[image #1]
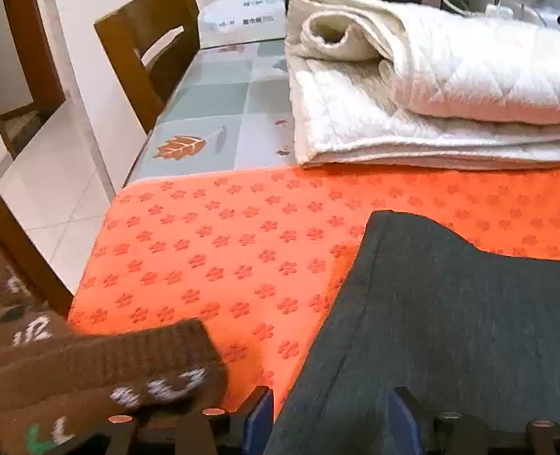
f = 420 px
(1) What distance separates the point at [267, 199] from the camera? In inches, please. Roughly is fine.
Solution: I'd estimate 12 inches.
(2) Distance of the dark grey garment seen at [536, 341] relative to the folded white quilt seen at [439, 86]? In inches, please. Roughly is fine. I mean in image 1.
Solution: Around 7 inches.
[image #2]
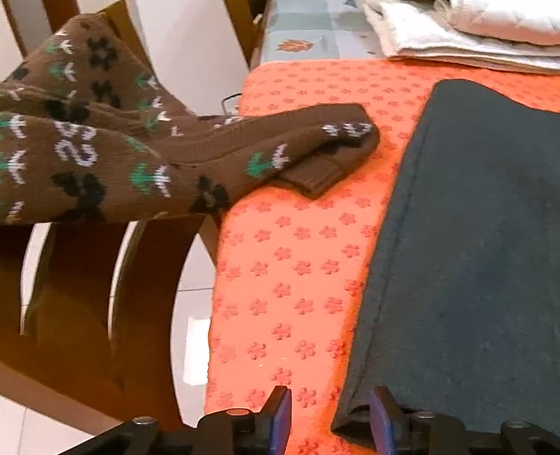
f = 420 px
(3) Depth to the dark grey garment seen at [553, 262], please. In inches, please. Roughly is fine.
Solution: The dark grey garment seen at [553, 262] sits about 9 inches away.
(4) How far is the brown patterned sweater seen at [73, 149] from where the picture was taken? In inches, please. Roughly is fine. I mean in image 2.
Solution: Close to 10 inches.
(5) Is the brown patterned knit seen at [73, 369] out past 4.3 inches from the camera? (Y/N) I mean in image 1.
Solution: Y
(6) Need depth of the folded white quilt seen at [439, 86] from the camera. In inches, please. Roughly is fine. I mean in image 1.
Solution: Roughly 11 inches from the viewpoint.
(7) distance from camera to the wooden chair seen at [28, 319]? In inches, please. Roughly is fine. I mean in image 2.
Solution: Depth: 10 inches.
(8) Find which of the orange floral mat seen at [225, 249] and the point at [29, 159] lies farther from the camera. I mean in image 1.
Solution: The point at [29, 159] is the more distant one.
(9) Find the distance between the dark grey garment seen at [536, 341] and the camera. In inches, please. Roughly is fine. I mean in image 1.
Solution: I'd estimate 7 inches.
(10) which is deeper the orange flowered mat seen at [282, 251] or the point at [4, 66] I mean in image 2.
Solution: I'd go with the point at [4, 66].
